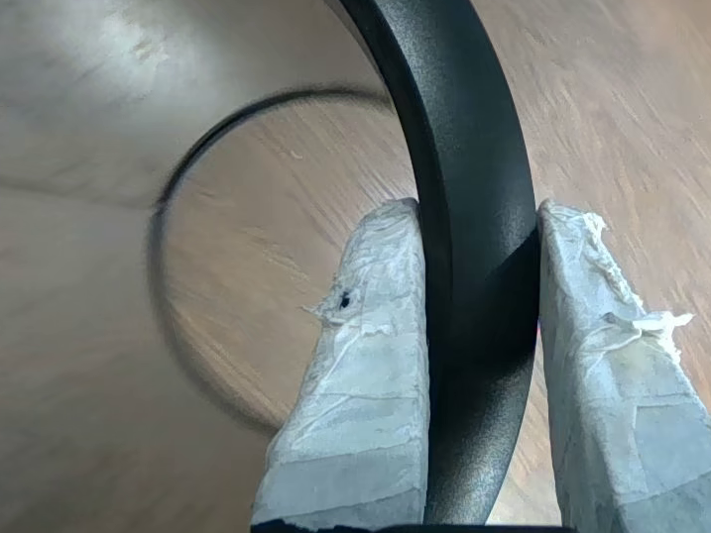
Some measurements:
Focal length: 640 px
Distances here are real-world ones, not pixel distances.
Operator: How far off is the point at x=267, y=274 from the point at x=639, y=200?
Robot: 59.2 cm
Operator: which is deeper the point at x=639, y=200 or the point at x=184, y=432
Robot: the point at x=639, y=200
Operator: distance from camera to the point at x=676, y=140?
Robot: 100.2 cm
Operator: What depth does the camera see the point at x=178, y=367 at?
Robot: 79.4 cm
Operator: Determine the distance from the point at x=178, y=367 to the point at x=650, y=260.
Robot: 71.8 cm
